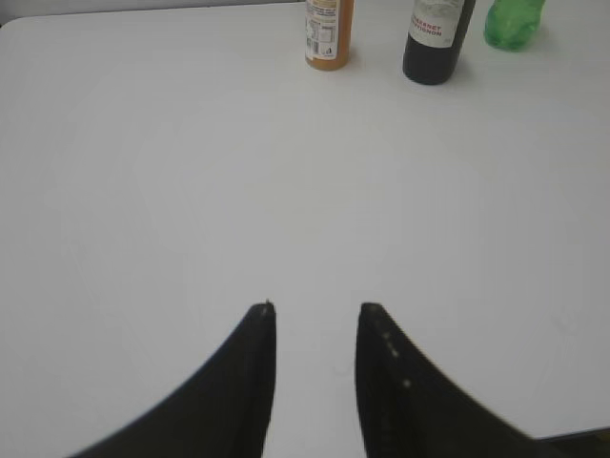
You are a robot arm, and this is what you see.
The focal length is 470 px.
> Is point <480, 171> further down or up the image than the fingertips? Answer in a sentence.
Point <480, 171> is further up in the image.
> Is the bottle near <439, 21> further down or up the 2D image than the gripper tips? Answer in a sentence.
The bottle near <439, 21> is further up in the 2D image.
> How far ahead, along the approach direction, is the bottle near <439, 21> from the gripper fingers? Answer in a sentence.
Along the tool axis, the bottle near <439, 21> sits beyond the tool tip by 0.359 m.
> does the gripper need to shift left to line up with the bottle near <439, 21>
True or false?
False.
